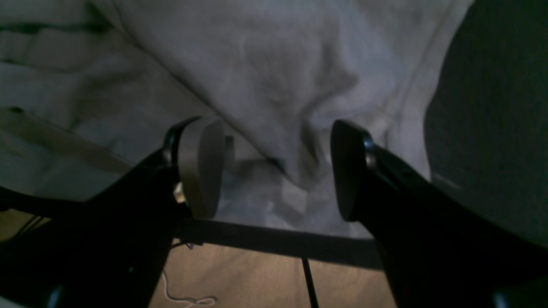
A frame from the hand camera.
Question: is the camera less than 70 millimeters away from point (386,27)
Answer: nope

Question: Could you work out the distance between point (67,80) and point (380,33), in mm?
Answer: 217 millimeters

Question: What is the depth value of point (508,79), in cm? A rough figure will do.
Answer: 17 centimeters

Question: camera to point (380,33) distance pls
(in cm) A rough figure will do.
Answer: 16 centimeters

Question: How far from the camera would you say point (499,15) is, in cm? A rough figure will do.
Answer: 16 centimeters

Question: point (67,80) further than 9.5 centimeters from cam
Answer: yep

